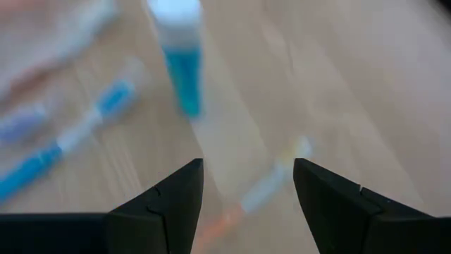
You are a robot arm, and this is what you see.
Sideways move to line up with the small blue bottle at pixel (179,63), please. Measure in centimetres. Answer in JSON. Use signs: + is right. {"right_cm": -3.6}
What's the remaining forward stroke to the small blue bottle at pixel (179,63) in centimetres? Answer in JSON. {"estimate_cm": 3.1}
